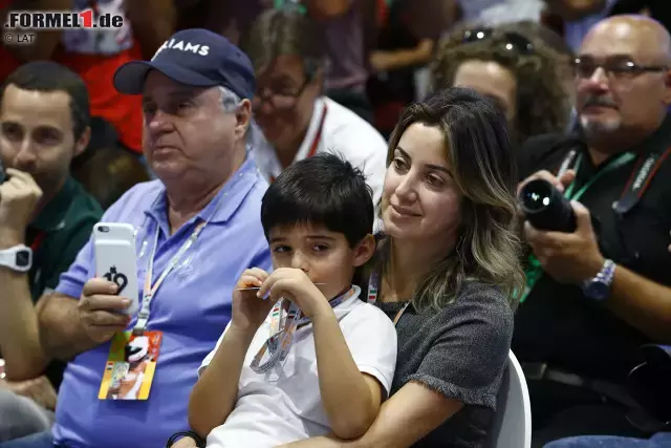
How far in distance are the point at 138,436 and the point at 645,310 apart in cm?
150

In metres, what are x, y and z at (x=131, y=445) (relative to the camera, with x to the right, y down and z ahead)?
(-0.50, 0.54, 4.78)

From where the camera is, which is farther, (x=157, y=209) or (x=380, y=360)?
(x=157, y=209)

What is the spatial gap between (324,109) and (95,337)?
305 cm

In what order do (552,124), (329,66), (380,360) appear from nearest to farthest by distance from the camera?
(380,360) < (552,124) < (329,66)

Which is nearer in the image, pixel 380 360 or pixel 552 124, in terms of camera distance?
pixel 380 360

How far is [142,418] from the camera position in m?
4.78

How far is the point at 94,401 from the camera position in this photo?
16.0 feet

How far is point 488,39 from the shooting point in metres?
7.30

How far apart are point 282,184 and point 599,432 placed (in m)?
1.60

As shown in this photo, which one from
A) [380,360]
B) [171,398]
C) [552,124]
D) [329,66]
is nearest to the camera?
[380,360]

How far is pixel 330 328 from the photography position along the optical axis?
367 centimetres

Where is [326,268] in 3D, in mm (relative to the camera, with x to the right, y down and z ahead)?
(-18, 89, 3971)

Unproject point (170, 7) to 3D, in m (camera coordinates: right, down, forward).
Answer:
(-0.72, -0.94, 8.56)

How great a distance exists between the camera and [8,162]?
6203 mm

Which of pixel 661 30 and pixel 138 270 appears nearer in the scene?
pixel 138 270

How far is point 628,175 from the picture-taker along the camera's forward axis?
19.1ft

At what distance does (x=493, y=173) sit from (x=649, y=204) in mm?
1658

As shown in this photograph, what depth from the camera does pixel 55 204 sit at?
6.05 meters

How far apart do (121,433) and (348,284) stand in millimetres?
924

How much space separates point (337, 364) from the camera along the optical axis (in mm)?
3627

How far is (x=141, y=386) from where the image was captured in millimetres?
4781

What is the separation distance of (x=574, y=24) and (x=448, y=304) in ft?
17.3
